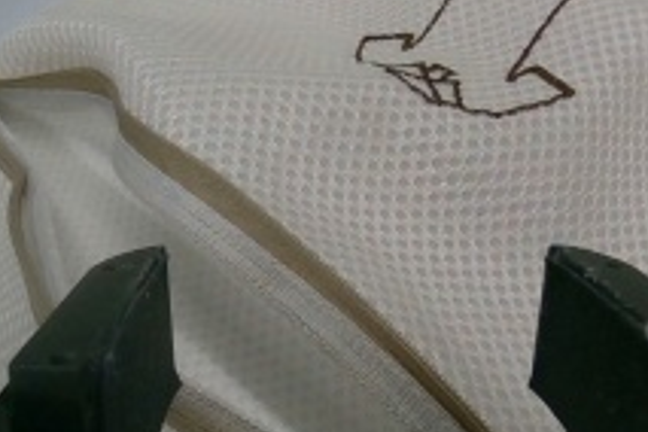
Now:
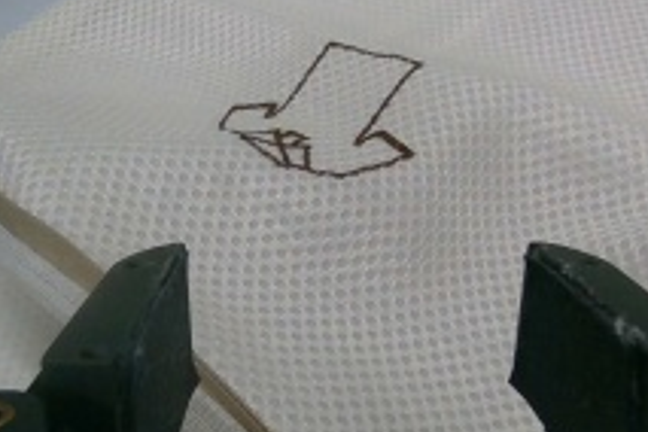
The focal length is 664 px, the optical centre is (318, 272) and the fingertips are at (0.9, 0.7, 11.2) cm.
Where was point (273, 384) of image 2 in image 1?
[439, 336]
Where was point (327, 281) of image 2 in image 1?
[482, 229]
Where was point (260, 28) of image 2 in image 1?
out of view
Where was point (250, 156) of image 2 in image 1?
[400, 92]
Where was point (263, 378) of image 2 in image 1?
[428, 329]
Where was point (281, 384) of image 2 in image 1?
[447, 337]
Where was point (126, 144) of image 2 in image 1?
[270, 76]
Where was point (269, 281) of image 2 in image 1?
[422, 227]
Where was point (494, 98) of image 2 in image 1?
out of view
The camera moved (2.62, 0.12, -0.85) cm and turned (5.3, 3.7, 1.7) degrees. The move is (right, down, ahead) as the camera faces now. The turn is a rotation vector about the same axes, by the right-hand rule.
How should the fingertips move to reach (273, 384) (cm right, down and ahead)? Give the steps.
Same point in image 1: (439, 336)
Lens distortion: small
Corrected for the turn = (439, 336) rotated by (-5.3, -3.7, -1.7) degrees = (399, 395)
Parallax in x = 399 - 273 = 126 px
Pixels from centre = 399 - 318 = 81 px
Depth = (focal length * move right - pixels from centre * move ahead) / parallax = (664 * 2.62 - 81 * (-0.85)) / 126 = (1739.68 - (-68.85)) / 126 = 1808.53 / 126 = 14.4 cm
Right of the camera = (x - centre x) * depth / focal length = (273 - 318) * 14.4 / 664 = -1.0 cm
Down from the camera = (y - centre y) * depth / focal length = (384 - 272) * 14.4 / 664 = 2.4 cm
Offset = (right, down, depth) - fingertips = (-1.0, 2.4, 14.4) - (0.9, 0.7, 11.2) = (-1.9, 1.7, 3.2) cm
Between the fingers? no
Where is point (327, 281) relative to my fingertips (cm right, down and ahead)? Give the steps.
Same point in image 1: (482, 229)
Lens distortion: small
Corrected for the turn = (482, 229) rotated by (-5.3, -3.7, -1.7) degrees = (436, 287)
Parallax in x = 436 - 327 = 109 px
Pixels from centre = 436 - 318 = 118 px
Depth = (focal length * move right - pixels from centre * move ahead) / parallax = (664 * 2.62 - 118 * (-0.85)) / 109 = (1739.68 - (-100.3)) / 109 = 1839.98 / 109 = 16.9 cm
Right of the camera = (x - centre x) * depth / focal length = (327 - 318) * 16.9 / 664 = 0.2 cm
Down from the camera = (y - centre y) * depth / focal length = (281 - 272) * 16.9 / 664 = 0.2 cm
Offset = (right, down, depth) - fingertips = (0.2, 0.2, 16.9) - (0.9, 0.7, 11.2) = (-0.7, -0.5, 5.7) cm
Between the fingers? no
